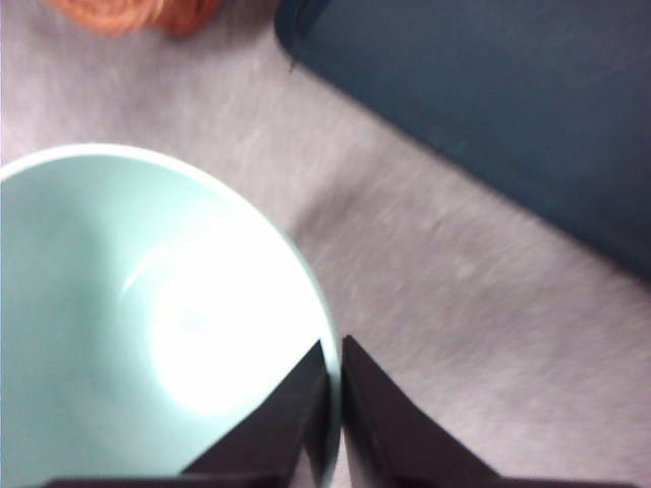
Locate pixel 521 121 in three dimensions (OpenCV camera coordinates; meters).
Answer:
(0.089, -0.058, 0.220)

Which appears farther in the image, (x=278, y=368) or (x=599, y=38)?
(x=599, y=38)

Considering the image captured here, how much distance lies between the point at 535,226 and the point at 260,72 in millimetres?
167

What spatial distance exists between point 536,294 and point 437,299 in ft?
0.14

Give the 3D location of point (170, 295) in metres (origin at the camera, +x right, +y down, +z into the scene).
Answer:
(-0.056, 0.018, 0.158)

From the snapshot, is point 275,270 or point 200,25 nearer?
point 275,270

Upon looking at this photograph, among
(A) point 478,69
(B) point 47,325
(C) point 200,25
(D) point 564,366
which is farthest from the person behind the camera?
(C) point 200,25

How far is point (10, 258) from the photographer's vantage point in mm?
129

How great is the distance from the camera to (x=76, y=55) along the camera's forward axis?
288 mm

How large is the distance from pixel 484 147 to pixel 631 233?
74mm

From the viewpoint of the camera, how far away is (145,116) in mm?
270

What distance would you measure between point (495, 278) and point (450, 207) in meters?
0.04

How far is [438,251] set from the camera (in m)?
0.22

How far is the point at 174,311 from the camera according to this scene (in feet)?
0.52

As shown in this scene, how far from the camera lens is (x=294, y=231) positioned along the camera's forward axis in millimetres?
240

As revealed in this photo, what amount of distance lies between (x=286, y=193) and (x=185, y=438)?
132 mm

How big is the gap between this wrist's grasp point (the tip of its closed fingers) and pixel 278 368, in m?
0.03

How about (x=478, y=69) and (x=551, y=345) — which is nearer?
(x=551, y=345)

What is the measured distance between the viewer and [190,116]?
0.26 metres

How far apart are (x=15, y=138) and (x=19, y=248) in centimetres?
20.6

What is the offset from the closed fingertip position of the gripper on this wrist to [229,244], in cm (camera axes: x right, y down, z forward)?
(-3.5, -2.9, 2.5)

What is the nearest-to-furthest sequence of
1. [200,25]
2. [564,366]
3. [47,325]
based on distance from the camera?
[47,325]
[564,366]
[200,25]

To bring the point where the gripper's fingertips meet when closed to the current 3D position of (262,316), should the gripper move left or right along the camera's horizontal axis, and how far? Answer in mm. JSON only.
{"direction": "left", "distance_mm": 24}

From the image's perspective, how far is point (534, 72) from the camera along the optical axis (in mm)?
222

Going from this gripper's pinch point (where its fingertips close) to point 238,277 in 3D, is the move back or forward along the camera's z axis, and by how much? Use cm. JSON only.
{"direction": "forward", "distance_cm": 3.0}

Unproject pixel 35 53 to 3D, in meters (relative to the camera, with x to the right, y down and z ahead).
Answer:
(-0.193, -0.122, 0.296)

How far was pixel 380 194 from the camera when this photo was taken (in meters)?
0.23
